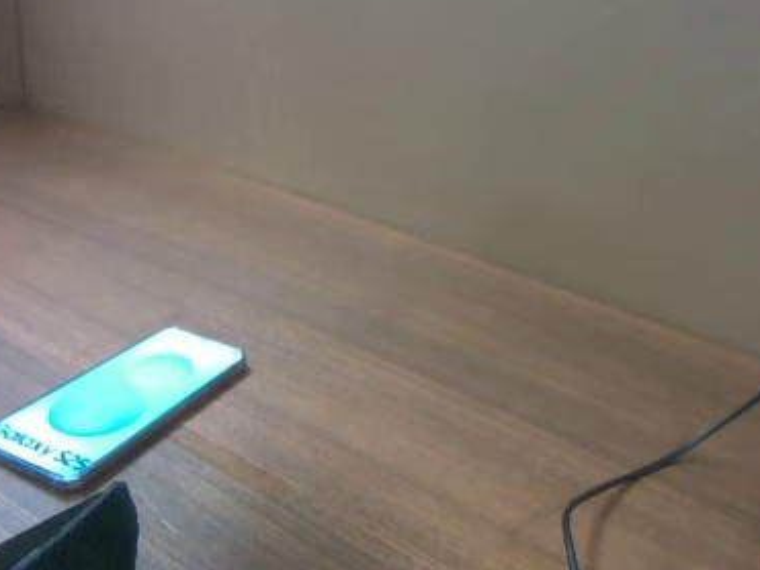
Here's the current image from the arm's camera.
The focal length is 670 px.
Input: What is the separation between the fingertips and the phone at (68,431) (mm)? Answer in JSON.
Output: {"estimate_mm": 337}
